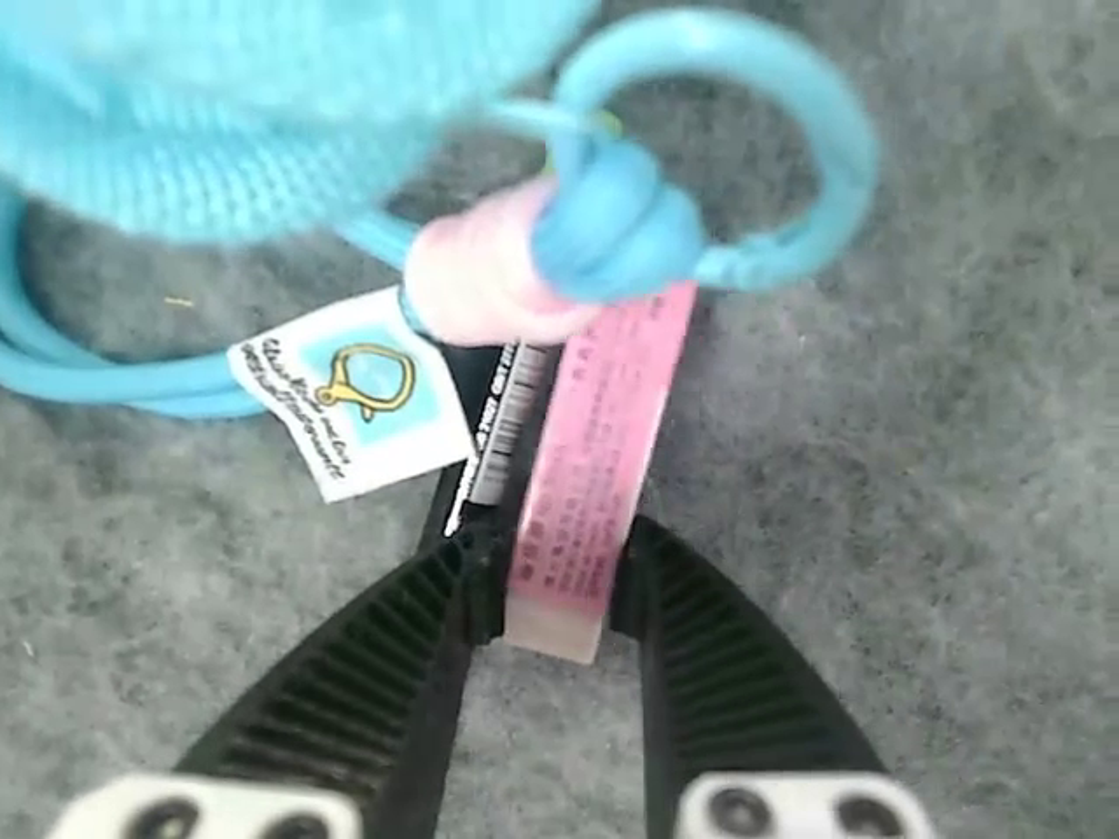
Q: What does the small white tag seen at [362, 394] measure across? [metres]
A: 0.026 m wide.
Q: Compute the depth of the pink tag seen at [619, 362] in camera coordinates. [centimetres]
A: Its depth is about 11.1 cm.
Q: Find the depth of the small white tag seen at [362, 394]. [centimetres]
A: That's 11.9 cm.
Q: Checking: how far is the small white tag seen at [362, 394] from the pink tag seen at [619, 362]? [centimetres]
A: Roughly 3.9 cm.
